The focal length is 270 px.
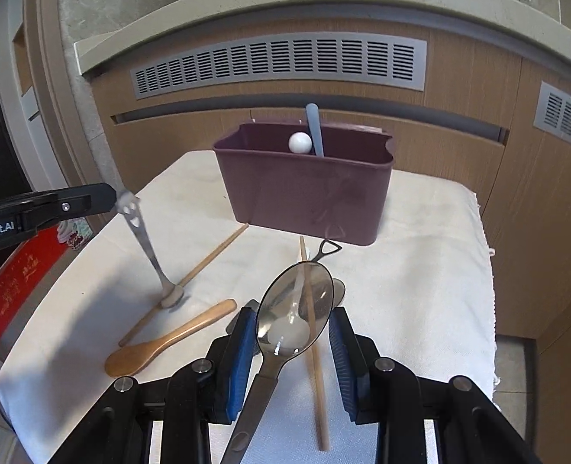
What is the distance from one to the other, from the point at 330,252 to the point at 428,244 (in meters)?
0.12

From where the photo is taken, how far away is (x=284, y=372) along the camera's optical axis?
0.627ft

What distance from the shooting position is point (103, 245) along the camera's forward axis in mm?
333

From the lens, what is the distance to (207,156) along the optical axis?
50.5 centimetres

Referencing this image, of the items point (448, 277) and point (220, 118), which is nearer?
point (448, 277)

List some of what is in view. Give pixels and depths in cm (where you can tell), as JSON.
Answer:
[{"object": "large smoky translucent spoon", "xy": [294, 311], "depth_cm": 11.9}, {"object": "small metal spoon", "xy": [145, 246]}]

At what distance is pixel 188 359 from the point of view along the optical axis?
0.20 meters

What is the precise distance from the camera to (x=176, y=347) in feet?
0.70

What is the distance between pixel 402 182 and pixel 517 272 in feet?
1.19

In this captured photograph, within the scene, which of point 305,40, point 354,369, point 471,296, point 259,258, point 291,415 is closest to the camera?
point 354,369

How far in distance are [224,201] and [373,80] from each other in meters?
0.29

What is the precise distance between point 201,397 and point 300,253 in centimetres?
22.7

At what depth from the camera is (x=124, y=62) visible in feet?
1.46

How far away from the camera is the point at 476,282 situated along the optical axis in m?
0.22

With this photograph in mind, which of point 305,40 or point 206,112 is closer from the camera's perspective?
point 305,40

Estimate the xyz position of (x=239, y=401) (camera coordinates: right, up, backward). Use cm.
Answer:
(-1.6, -5.5, -7.4)

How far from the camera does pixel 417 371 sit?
0.560 ft

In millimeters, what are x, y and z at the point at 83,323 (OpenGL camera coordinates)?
(-236, -101, -230)
